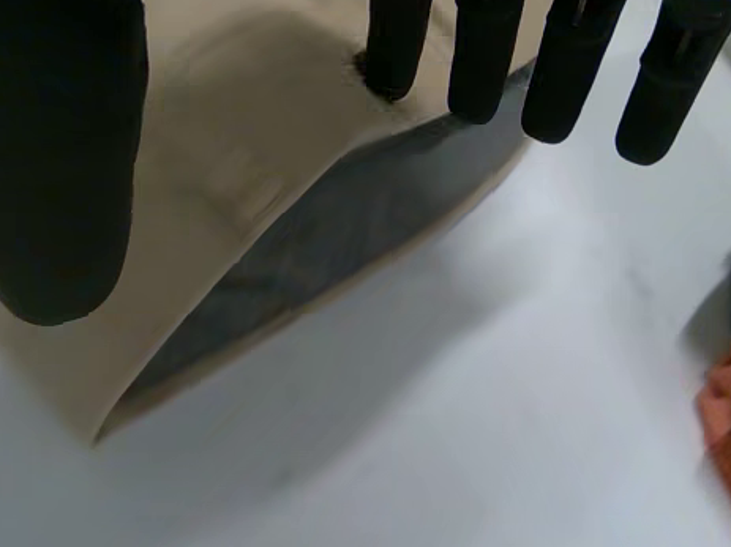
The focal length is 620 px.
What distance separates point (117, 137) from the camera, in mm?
around 71 mm

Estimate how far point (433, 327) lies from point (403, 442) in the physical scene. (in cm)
around 4.5 cm

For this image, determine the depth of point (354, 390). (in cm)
around 18.9 cm

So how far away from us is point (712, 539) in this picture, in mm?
around 243 mm

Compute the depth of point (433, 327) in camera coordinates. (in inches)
around 8.6 in

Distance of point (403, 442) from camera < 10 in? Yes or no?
yes

